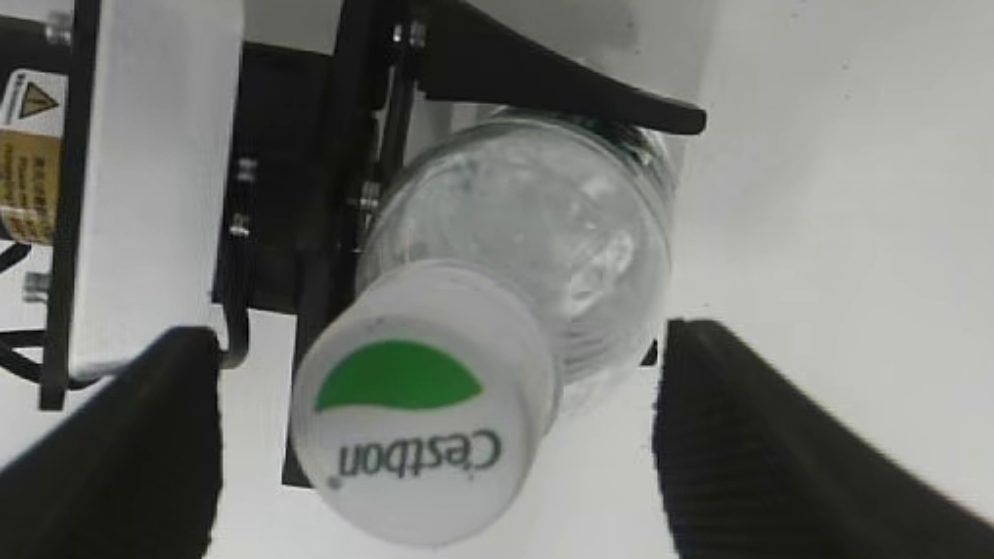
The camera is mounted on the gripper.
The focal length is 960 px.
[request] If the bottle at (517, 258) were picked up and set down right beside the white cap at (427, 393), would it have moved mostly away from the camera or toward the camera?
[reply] toward the camera
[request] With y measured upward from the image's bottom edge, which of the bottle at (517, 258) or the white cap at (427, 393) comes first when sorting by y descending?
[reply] the bottle
